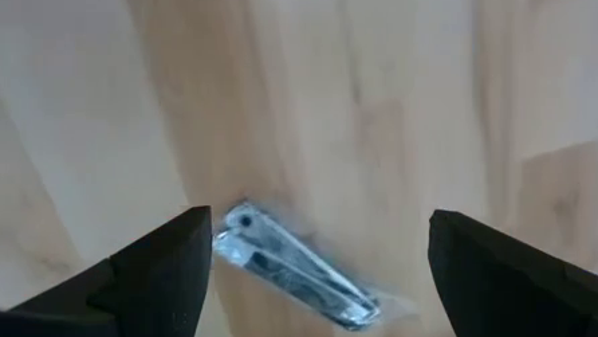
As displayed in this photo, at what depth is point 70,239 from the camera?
152 mm

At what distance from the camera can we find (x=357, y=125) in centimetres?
15.8

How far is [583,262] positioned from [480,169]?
8.7 centimetres

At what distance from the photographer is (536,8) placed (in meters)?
0.154

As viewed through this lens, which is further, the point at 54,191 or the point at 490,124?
the point at 490,124

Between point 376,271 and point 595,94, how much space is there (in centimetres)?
11.3

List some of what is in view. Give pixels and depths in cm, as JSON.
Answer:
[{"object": "silvery tube", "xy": [296, 266], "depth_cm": 17.1}]

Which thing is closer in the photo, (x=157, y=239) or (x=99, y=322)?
(x=99, y=322)

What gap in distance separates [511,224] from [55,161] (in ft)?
0.605

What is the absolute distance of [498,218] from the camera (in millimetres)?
193

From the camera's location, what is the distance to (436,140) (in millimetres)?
168

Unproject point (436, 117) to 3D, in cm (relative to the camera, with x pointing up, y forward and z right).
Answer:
(1.9, 16.4, 5.1)

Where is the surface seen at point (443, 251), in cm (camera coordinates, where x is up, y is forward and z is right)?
(-1.8, 10.0, 3.2)

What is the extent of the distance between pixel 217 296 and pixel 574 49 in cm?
16.7

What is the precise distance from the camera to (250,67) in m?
0.140

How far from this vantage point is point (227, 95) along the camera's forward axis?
0.142 m

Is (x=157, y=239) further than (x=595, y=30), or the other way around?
(x=595, y=30)

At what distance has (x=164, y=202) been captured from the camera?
15.4 cm
